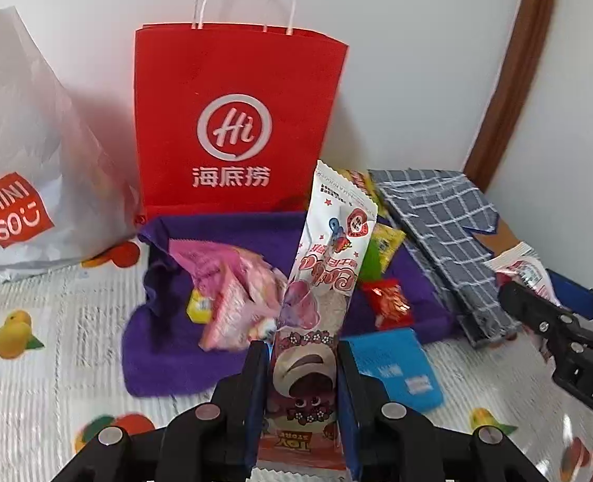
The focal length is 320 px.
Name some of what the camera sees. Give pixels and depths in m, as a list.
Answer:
- fruit-print tablecloth [41, 375]: 0.227 m
- tall pink snack packet [320, 303]: 0.112 m

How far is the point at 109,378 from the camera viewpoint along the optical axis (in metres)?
0.252

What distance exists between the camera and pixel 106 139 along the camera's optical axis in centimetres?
39.4

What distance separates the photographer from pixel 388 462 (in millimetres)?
58

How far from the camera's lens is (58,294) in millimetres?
305

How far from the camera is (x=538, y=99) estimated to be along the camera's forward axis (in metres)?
0.500

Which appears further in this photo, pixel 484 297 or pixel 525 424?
pixel 484 297

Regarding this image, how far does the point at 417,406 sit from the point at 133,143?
484 mm

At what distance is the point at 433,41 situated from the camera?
46.5 centimetres

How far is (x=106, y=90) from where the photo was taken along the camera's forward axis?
13.89 inches

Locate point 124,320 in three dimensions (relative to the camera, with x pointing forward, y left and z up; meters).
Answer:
(0.305, 0.186, -0.083)

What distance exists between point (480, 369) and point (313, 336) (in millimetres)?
347

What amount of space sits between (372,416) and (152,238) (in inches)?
13.70

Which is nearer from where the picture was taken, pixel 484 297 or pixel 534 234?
pixel 484 297

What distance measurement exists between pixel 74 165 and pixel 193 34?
17.9cm

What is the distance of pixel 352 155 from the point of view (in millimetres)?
580

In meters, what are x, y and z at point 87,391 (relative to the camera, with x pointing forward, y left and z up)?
(0.233, 0.199, -0.137)
